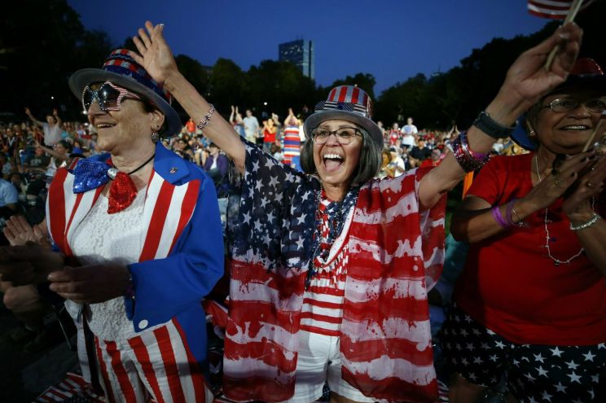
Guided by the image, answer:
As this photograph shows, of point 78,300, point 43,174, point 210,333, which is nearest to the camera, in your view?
point 78,300

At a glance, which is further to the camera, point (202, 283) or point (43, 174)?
point (43, 174)

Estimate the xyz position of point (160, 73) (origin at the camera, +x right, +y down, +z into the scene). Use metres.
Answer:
(-0.72, -0.65, 1.68)

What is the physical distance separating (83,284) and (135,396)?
0.97 meters

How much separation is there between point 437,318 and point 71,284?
422 cm

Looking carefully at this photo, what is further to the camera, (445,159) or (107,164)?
(107,164)

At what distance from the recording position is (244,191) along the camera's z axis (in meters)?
1.94

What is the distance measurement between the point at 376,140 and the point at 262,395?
1737 mm

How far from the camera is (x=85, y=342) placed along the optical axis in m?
1.93

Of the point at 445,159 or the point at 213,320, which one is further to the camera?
the point at 213,320

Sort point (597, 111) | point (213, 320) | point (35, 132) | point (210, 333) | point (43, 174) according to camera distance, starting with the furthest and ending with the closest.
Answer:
1. point (35, 132)
2. point (43, 174)
3. point (210, 333)
4. point (213, 320)
5. point (597, 111)

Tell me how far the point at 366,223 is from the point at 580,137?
47.9 inches

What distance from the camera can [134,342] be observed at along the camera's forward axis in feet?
5.93

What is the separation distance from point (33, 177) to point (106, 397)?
12.8 metres

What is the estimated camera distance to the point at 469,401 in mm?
2132

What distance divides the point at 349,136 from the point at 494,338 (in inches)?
59.9

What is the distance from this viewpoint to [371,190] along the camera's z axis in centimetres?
197

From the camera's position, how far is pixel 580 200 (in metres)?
1.49

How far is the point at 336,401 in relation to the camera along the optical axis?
2033mm

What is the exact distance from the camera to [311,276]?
1.96 metres

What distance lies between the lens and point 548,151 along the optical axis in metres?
1.91

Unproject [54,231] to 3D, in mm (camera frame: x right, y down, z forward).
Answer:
(-1417, 171, 1881)

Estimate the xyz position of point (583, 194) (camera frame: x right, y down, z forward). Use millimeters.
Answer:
(1257, -33, 1476)
